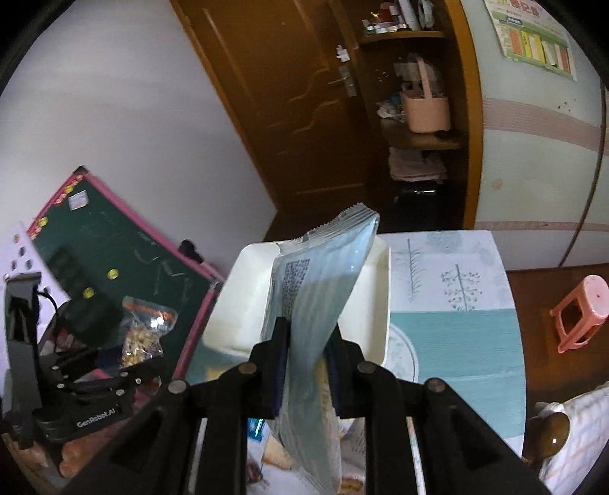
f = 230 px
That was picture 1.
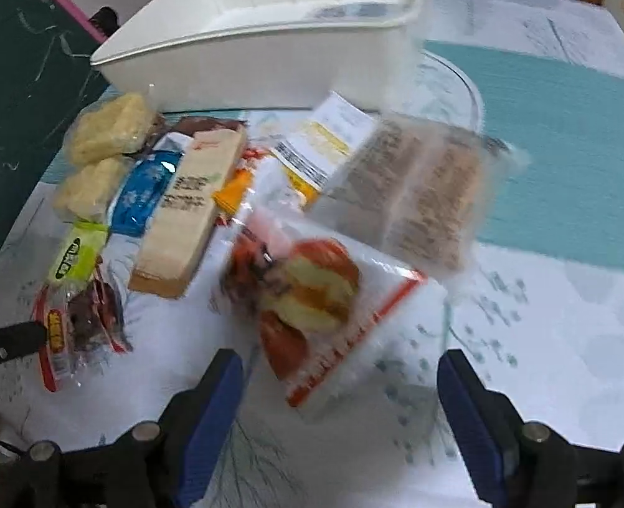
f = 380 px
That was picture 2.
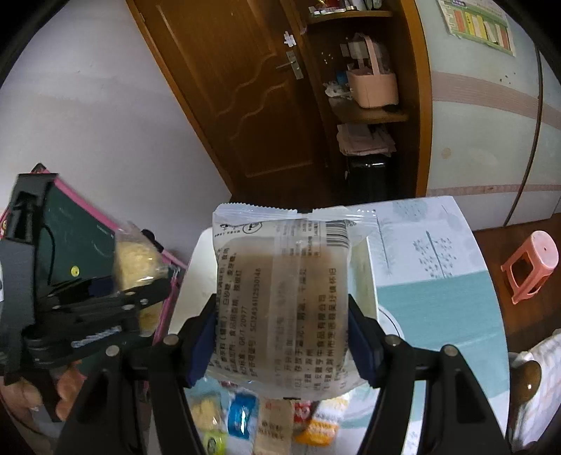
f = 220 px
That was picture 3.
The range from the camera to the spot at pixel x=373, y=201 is one thousand one hundred forty-nine millimetres.
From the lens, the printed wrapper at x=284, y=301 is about ninety-eight millimetres away.
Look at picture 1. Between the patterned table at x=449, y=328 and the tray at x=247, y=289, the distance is four hundred ten millimetres.
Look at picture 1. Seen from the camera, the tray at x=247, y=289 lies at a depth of five hundred millimetres.
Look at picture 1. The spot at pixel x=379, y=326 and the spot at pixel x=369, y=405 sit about three hundred three millimetres from each other.
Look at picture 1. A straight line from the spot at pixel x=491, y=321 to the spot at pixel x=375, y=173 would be one thousand three hundred twenty millimetres long.
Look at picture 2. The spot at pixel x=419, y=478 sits one hundred fifty-four millimetres from the camera.
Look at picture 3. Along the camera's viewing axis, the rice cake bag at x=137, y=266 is one hundred forty-four millimetres out.
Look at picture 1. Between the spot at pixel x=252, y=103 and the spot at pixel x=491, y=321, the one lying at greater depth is the spot at pixel x=252, y=103.
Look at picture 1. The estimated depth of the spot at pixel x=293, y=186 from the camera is one thousand six hundred sixty-four millimetres.
